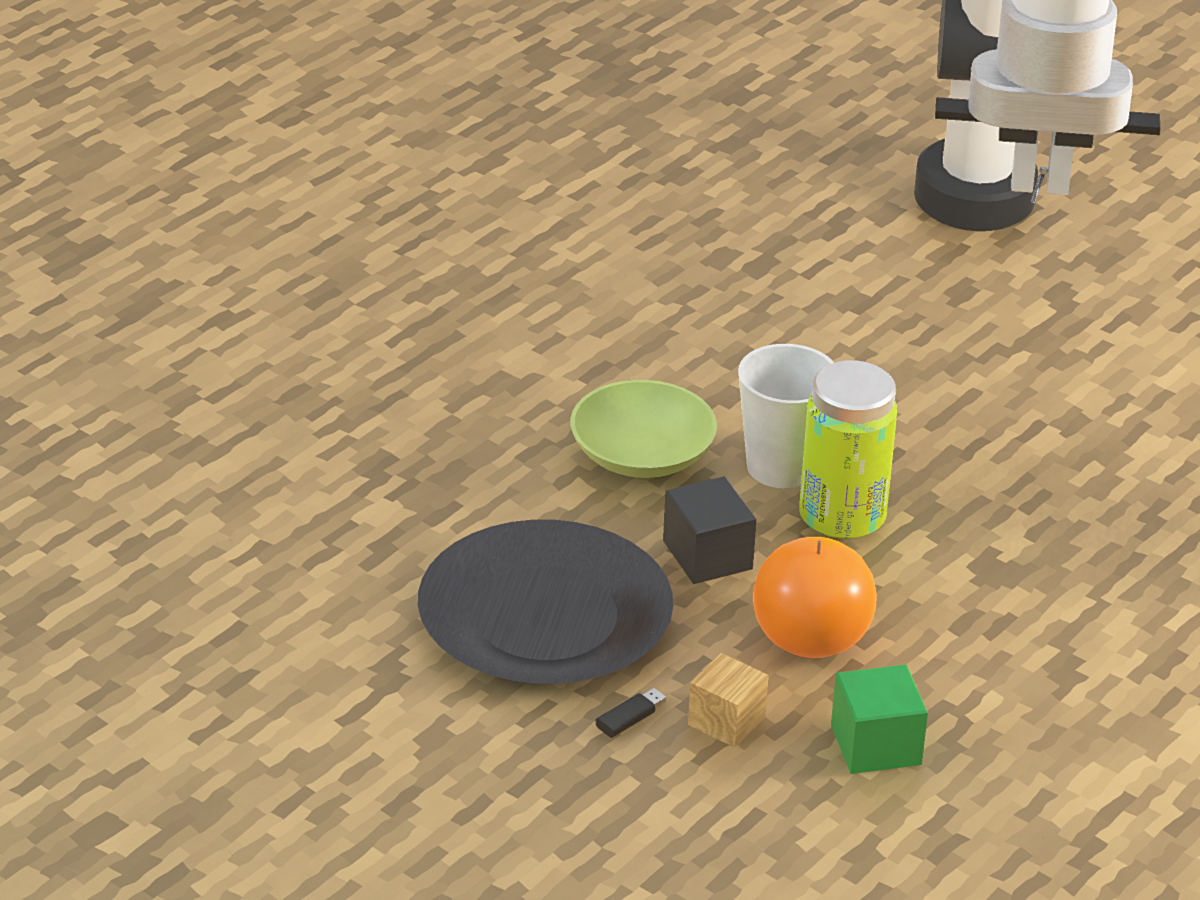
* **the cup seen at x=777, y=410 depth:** 2.33 m
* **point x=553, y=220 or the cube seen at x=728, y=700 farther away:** point x=553, y=220
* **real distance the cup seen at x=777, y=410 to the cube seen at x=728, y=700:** 0.27 m
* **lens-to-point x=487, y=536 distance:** 2.31 m
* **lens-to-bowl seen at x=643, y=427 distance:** 2.43 m
